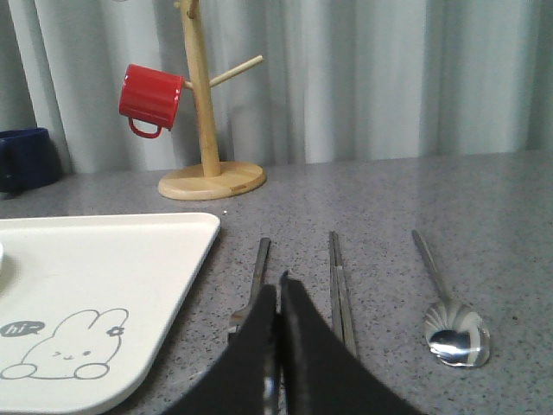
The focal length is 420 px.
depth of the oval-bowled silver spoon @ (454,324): 10 inches
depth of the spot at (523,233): 15 inches
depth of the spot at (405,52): 24 inches
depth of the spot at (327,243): 16 inches
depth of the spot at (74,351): 11 inches
